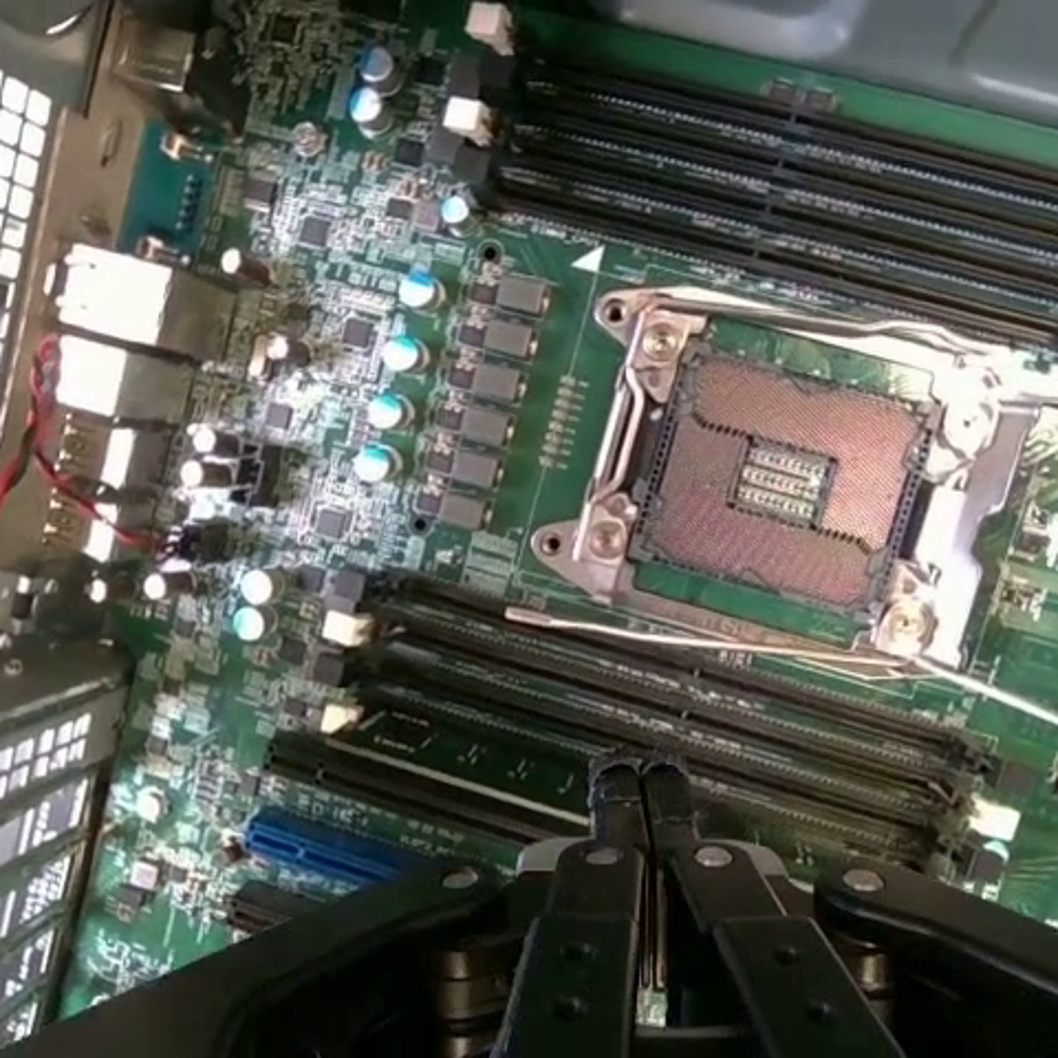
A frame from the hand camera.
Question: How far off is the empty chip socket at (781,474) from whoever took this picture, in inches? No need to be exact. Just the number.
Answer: 8

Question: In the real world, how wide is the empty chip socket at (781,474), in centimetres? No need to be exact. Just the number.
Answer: 6

